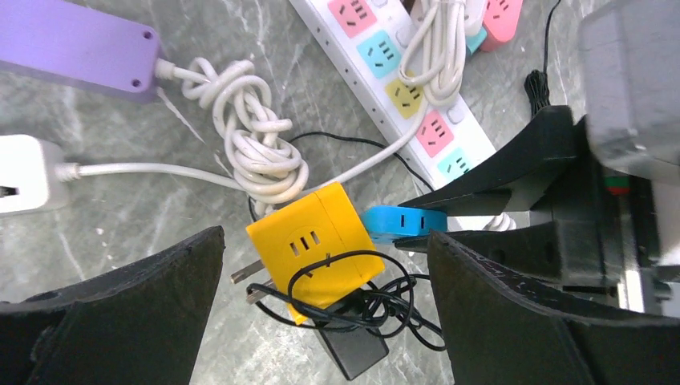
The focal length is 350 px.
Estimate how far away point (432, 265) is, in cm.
13.8
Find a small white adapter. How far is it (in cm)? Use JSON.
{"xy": [34, 192], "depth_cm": 22.1}
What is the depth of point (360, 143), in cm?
32.5
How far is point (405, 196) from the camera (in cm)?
33.7
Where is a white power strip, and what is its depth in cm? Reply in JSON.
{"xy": [362, 30], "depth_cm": 29.7}
